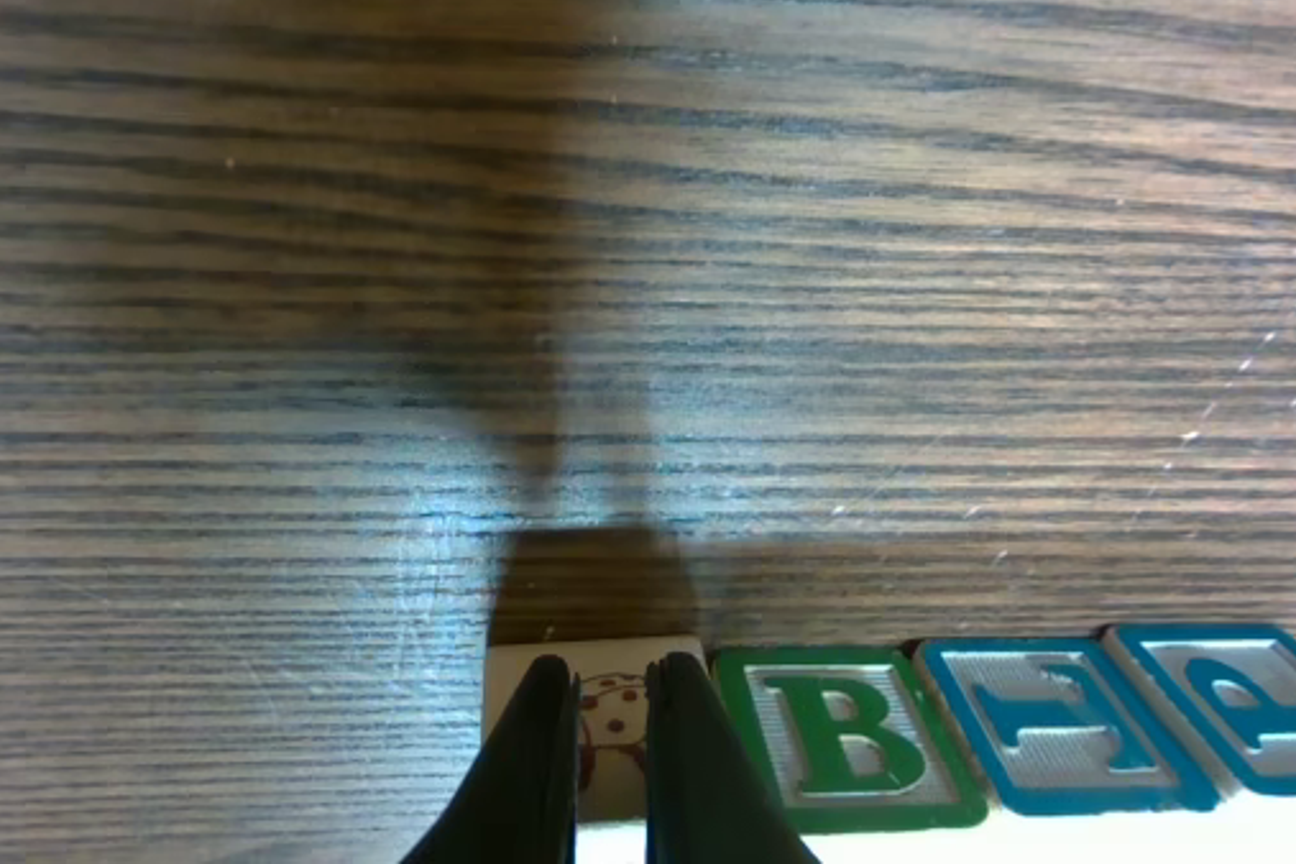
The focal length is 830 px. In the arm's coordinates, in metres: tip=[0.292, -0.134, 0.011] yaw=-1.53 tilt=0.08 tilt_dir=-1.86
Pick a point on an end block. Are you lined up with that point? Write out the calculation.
End block: pixel (604, 709)
Spot straight below the gripper: (583, 583)
Gap right in the image ≈ 0.002 m
Gap up in the image ≈ -0.007 m
Image right, in the arm's axes = (cos(yaw), sin(yaw)) = (cos(-1.53), sin(-1.53)) = (0.041, -0.999)
Image up, in the arm's axes = (-sin(yaw), cos(yaw)) = (0.999, 0.041)
Move = gap right * image right + gap up * image up = 0.002 * (0.041, -0.999) + (-0.007) * (0.999, 0.041) = (-0.007, -0.002) m
Goal = tip + move = (0.292, -0.134) + (-0.007, -0.002) = (0.285, -0.136) m
Length of the move = sqrt((-0.007)^2 + (-0.002)^2) = 0.007 m
Lined up (within 0.02 m)? 0.007 < 0.02, so yes
